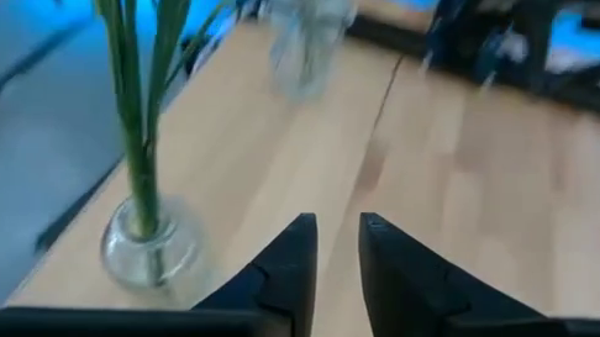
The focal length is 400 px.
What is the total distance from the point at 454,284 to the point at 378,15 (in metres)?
0.79

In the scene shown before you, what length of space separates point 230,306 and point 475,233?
524 mm

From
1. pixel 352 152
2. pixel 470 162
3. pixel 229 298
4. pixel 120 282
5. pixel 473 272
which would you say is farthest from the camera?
pixel 470 162

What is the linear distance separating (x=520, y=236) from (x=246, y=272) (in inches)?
21.66

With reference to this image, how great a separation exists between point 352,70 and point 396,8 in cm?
22.9

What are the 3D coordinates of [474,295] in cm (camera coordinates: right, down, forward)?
(2.8, 2.0, 6.4)

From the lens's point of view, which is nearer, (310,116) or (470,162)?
(310,116)

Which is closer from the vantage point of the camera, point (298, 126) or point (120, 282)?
point (120, 282)

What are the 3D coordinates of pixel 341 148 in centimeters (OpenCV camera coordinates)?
(3.9, -1.9, 38.7)

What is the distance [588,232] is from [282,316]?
63.2 centimetres

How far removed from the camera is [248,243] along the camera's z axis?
12.51 inches

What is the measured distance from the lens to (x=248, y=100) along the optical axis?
412 mm

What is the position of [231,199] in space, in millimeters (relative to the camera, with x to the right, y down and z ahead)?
(-59, 26, 340)

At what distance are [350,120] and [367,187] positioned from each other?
0.16m

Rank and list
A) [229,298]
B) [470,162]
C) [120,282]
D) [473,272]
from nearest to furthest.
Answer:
[229,298] < [120,282] < [473,272] < [470,162]

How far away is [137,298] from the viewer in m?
0.28

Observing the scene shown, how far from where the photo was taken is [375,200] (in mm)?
531

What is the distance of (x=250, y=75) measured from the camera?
43.4 cm

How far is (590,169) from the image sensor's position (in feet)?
2.04

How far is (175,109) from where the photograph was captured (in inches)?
15.47

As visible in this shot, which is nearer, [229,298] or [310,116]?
[229,298]

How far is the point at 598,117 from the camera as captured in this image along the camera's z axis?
701 millimetres

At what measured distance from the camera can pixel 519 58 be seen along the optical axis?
0.72 meters
